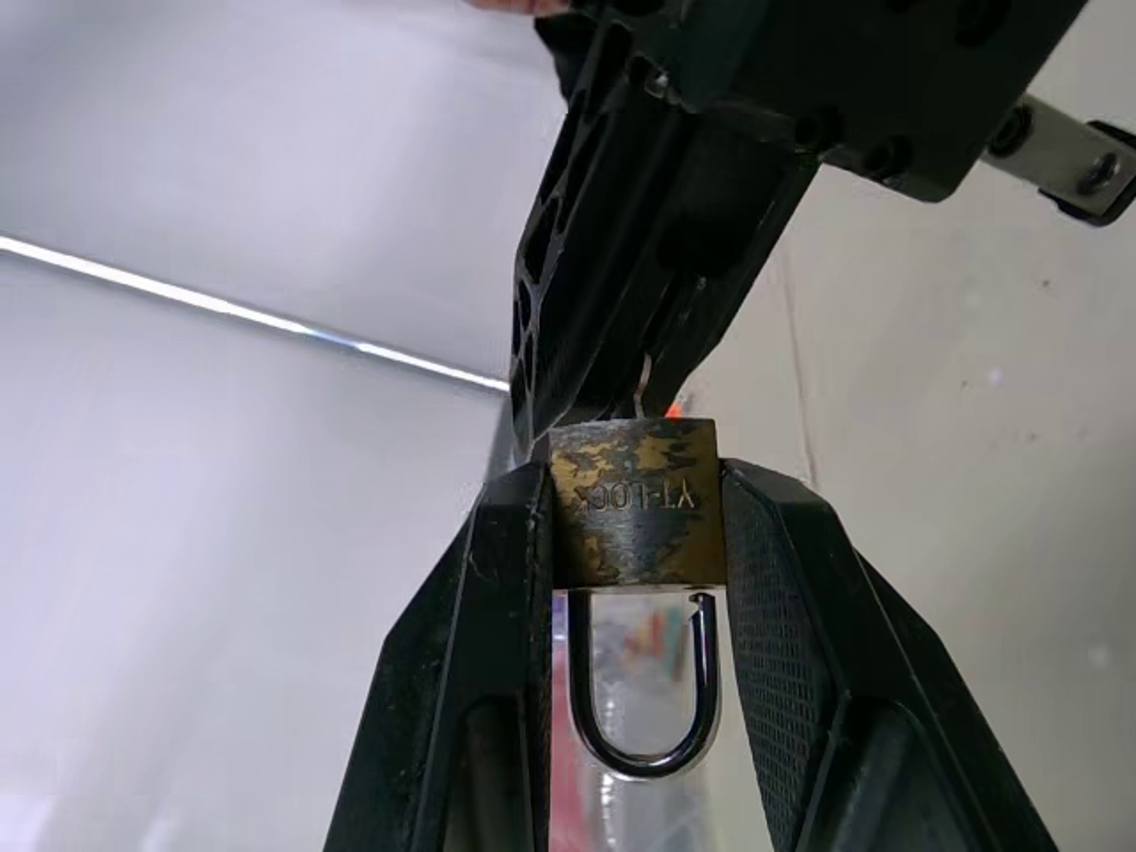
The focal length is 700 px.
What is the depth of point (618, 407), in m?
0.12
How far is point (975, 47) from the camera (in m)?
0.07
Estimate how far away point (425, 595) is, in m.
0.07
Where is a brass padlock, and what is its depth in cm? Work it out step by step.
Location: (634, 504)
Edges: (632, 419), (640, 584)
Span in the image = sqrt((640 - 632)**2 + (584 - 419)**2) = 165 px
True span ~ 2.3 cm
Depth = focal length * true span / span in the image = 700 * 2.3 / 165 = 9.8 cm
